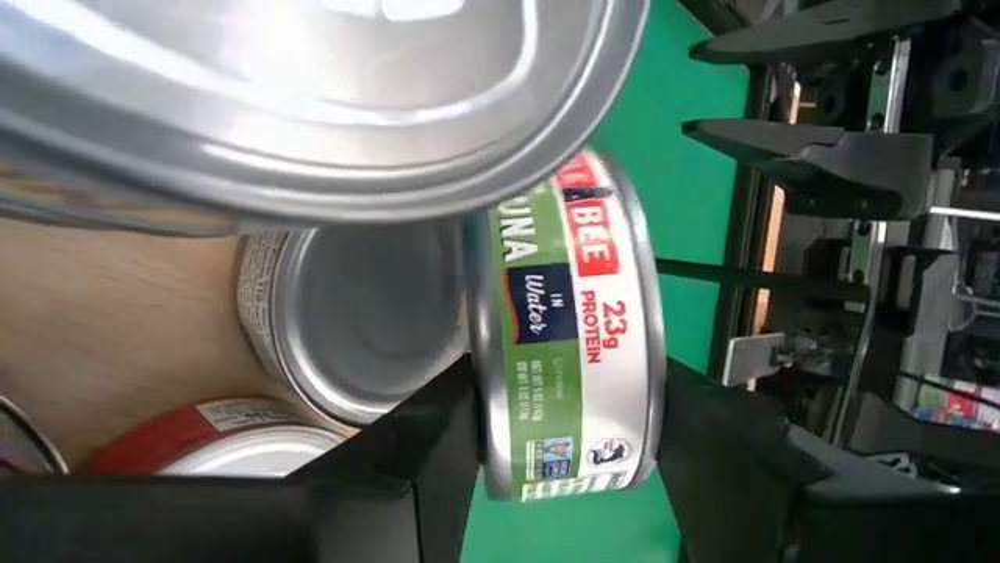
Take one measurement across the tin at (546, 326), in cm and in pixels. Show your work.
Physical span ≈ 3.3 cm
Endpoints: (472, 334), (660, 314)
Apparent span = √((660 - 472)² + (334 - 314)²) = 189 px
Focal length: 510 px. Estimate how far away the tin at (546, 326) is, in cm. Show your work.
Distance from the camera = focal length · physical span / apparent span = 510 · 3.3 / 189 = 8.9 cm
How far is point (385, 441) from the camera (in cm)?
6.6
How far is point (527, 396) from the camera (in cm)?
8.7
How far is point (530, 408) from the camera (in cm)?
8.7
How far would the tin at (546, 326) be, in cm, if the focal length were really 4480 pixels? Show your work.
Distance from the camera = focal length · physical span / apparent span = 4480 · 3.3 / 189 = 78.2 cm
